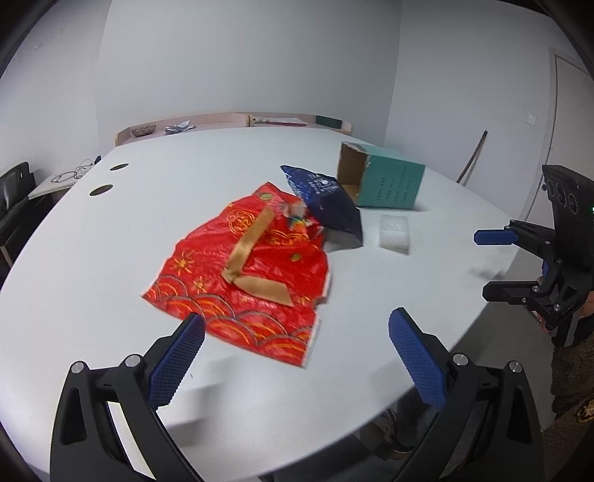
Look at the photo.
depth from camera for the spot at (x=150, y=306)
I need it in cm.
=> Around 14.5 cm.
Of the two, the spot at (x=308, y=57) and the spot at (x=374, y=326), which one is farther back?
=> The spot at (x=308, y=57).
Compare the depth of the spot at (x=462, y=235) and the spot at (x=248, y=178); which is closer to the camera?
=> The spot at (x=462, y=235).
Find the distance between the spot at (x=332, y=278) and the spot at (x=150, y=306). I need it in cm.
=> Around 15.1 cm.
Based on this photo, what's the distance between the spot at (x=462, y=235) and the spot at (x=374, y=326)? I need it in cm.
=> Around 25.7 cm.
Less than 8 cm from the camera: is that where the spot at (x=332, y=278) is? Reply YES or NO.
=> NO.
